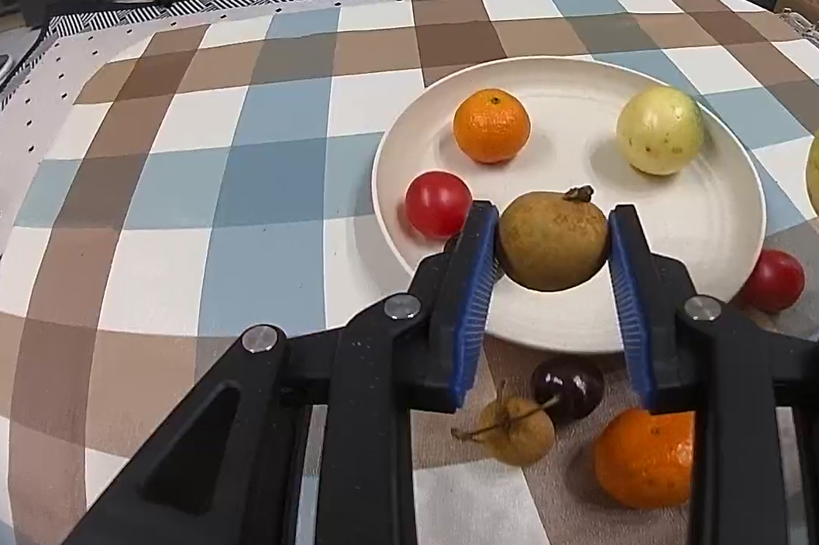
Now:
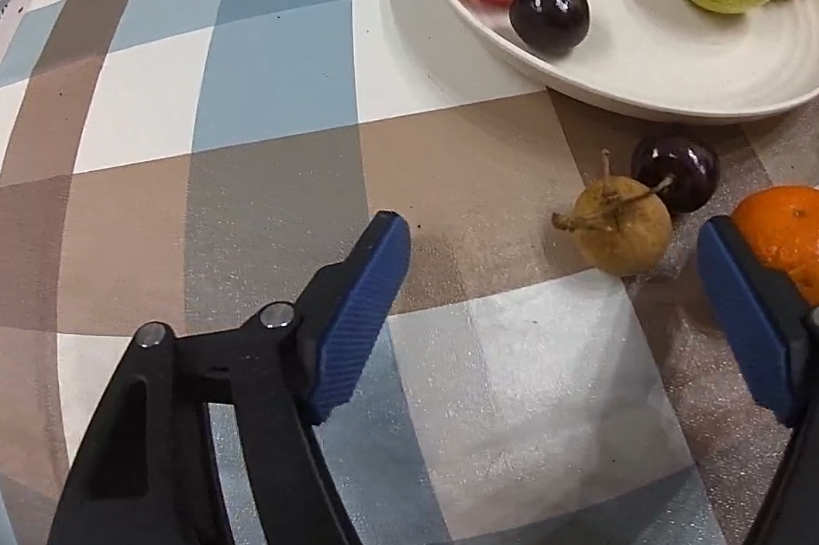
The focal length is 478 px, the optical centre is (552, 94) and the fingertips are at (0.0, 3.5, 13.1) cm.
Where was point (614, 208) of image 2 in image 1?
[504, 423]
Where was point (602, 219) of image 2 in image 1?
[496, 429]
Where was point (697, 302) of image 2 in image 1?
[579, 486]
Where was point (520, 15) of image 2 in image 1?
[452, 255]
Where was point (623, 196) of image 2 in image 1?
[511, 415]
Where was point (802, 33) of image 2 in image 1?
[715, 236]
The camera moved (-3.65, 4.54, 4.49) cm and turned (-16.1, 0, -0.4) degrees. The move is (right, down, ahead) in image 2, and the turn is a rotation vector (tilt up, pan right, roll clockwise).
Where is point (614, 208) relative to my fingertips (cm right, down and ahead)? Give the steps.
Same point in image 1: (504, 423)
Lens distortion: too large to triangulate
Depth by eye ≈ 13.4 cm
Right of the camera = (x − centre x) × depth / focal length = (614 − 552) × 13.4 / 478 = 1.7 cm
Down from the camera = (y − centre y) × depth / focal length = (208 − 94) × 13.4 / 478 = 3.2 cm
Offset = (right, down, depth) − fingertips = (1.7, 3.2, 13.4) − (0.0, 3.5, 13.1) = (1.7, -0.3, 0.3) cm
Between the fingers? yes
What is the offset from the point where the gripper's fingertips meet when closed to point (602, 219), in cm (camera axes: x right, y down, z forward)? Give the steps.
Same point in image 1: (496, 429)
Lens distortion: too large to triangulate
Depth by eye ≈ 13.4 cm
Right of the camera = (x − centre x) × depth / focal length = (602 − 552) × 13.4 / 478 = 1.4 cm
Down from the camera = (y − centre y) × depth / focal length = (219 − 94) × 13.4 / 478 = 3.5 cm
Offset = (right, down, depth) − fingertips = (1.4, 3.5, 13.4) − (0.0, 3.5, 13.1) = (1.4, 0.0, 0.3) cm
Between the fingers? yes
